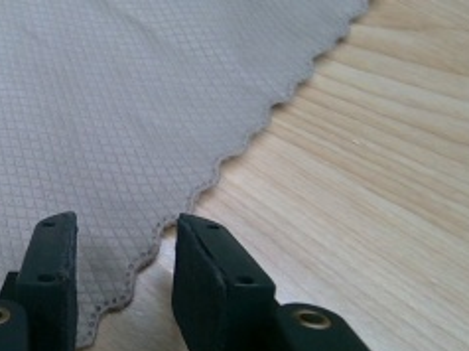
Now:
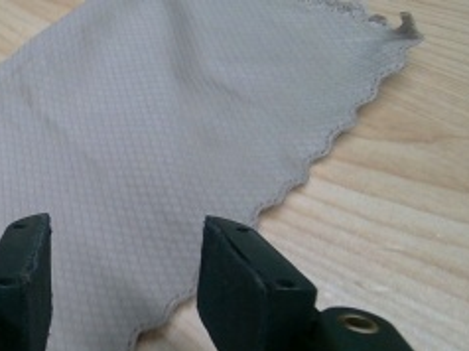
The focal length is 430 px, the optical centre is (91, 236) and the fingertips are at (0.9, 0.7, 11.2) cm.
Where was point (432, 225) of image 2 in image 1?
[418, 97]
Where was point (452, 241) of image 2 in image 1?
[438, 109]
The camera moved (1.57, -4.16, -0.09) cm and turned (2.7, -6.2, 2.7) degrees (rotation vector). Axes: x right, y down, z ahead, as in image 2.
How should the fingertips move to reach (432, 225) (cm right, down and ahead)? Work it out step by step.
Same point in image 1: (418, 97)
Lens distortion: small
With the camera's turn undone = (418, 97) rotated by (-2.7, 6.2, -2.7) degrees = (485, 90)
Disparity in y = 90 - 225 = -135 px
Pixels from centre = 90 - 236 = -146 px
Depth = (focal length * move down - pixels from centre * move ahead) / disparity = (430 * (-4.16) - (-146) * (-0.09)) / (-135) = (-1788.8 - 13.14) / (-135) = -1801.94 / (-135) = 13.3 cm
Right of the camera ≈ 10.7 cm
Down from the camera ≈ -0.3 cm
Offset = (right, down, depth) - fingertips = (10.7, -0.3, 13.3) - (0.9, 0.7, 11.2) = (9.8, -1.0, 2.1) cm
Between the fingers? no
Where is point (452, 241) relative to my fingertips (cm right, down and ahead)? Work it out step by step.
Same point in image 1: (438, 109)
Lens distortion: small
With the camera's turn undone = (438, 109) rotated by (-2.7, 6.2, -2.7) degrees = (510, 101)
Disparity in y = 101 - 241 = -140 px
Pixels from centre = 101 - 236 = -135 px
Depth = (focal length * move down - pixels from centre * move ahead) / disparity = (430 * (-4.16) - (-135) * (-0.09)) / (-140) = (-1788.8 - 12.15) / (-140) = -1800.95 / (-140) = 12.9 cm
Right of the camera = (x - centre x) * depth / focal length = (452 - 91) * 12.9 / 430 = 10.8 cm
Down from the camera = (y - centre y) * depth / focal length = (241 - 236) * 12.9 / 430 = 0.1 cm
Offset = (right, down, depth) - fingertips = (10.8, 0.1, 12.9) - (0.9, 0.7, 11.2) = (9.9, -0.6, 1.7) cm
Between the fingers? no
